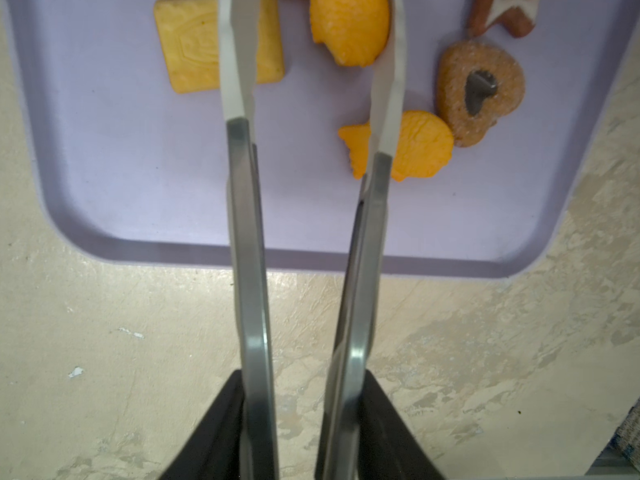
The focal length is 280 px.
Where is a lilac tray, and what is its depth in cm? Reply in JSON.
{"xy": [127, 143], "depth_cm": 15.1}
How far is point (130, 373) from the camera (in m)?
0.20
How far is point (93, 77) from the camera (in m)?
0.14
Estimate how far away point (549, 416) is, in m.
0.28
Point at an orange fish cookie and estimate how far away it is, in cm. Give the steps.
Position in the image: (348, 14)
Endpoints: (311, 27), (388, 27)
Size in pixels = 388 − 311 = 77 px
Actual size ≈ 3.5 cm
Depth = focal length × actual size ÷ size in pixels = 280 × 3.5 ÷ 77 = 12.7 cm
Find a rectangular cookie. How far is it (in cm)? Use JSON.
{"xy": [184, 17], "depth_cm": 12.9}
